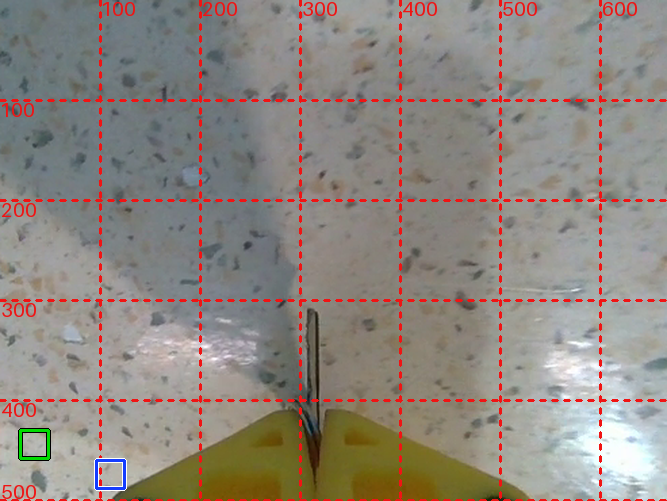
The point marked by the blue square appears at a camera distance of 11cm.
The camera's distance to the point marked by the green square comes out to 11cm.
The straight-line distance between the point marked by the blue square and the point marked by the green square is 2cm.
